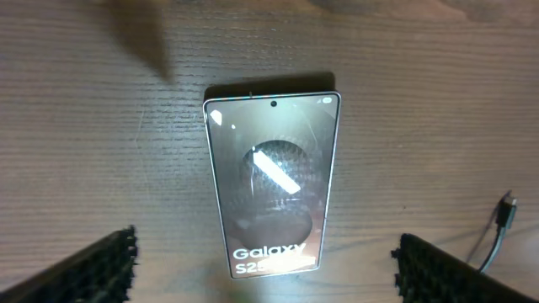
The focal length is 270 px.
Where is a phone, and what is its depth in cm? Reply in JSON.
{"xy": [272, 131], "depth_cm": 16.1}
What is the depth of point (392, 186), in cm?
21.5
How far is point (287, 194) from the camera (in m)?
0.188
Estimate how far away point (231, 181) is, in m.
0.175
